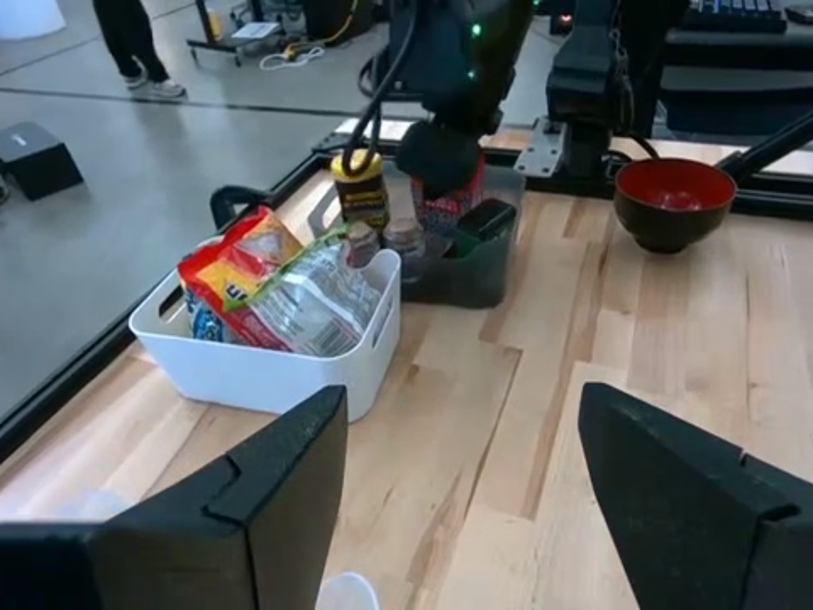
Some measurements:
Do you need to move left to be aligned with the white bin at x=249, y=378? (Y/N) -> Y
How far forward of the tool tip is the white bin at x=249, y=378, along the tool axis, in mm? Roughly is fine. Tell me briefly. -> 278 mm more.
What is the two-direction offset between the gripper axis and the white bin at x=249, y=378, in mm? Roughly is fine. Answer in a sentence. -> The gripper should go 137 mm to the left and 136 mm down.
